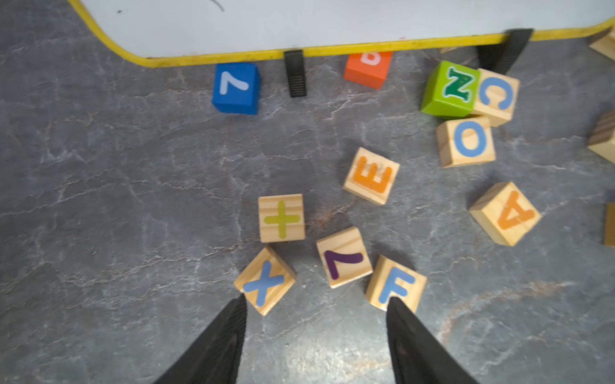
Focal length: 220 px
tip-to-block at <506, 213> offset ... Right 5.3 in, up 0.3 in, forward 2.4 in
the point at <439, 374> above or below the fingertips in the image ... Below
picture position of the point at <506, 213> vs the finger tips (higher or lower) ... Higher
